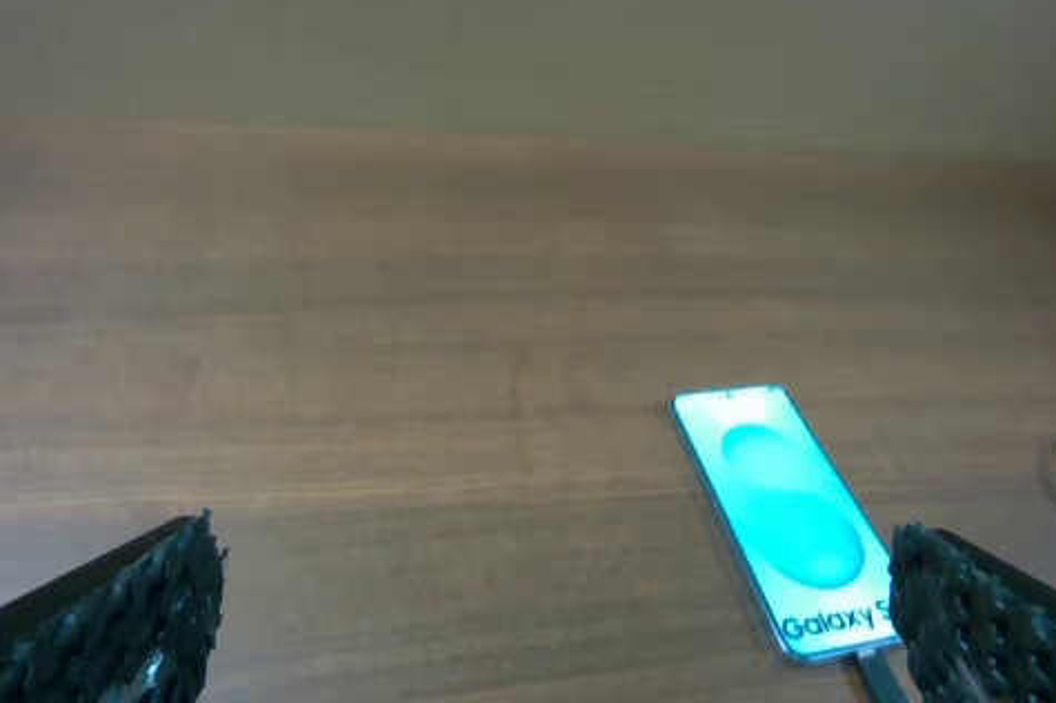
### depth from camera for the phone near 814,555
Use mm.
322 mm

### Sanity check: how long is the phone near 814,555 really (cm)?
14.3 cm

